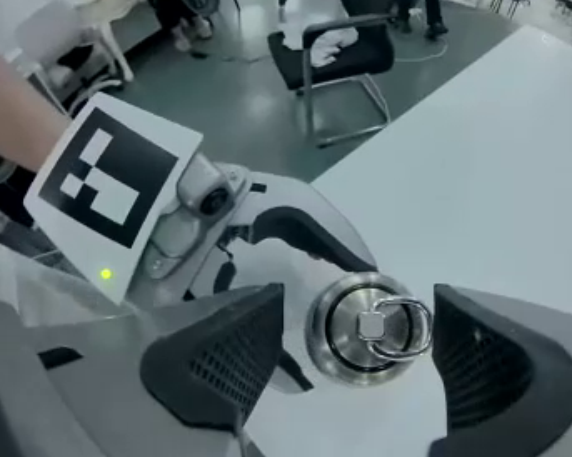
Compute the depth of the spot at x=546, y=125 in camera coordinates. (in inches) 10.4
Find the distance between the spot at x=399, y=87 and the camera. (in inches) 53.9
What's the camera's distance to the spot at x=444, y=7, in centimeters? 181.0
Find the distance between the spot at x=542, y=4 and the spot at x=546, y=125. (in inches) 179.4
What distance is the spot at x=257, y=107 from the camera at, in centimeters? 146.6
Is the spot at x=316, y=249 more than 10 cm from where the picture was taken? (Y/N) Y
